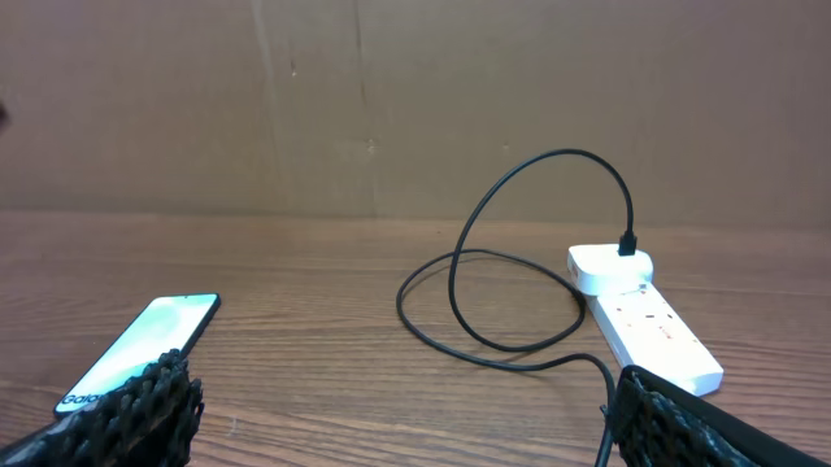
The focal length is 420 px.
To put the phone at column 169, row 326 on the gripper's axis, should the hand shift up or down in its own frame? down
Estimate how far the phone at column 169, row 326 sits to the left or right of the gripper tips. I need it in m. left: 0.241 meters
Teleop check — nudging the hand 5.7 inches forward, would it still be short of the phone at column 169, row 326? yes
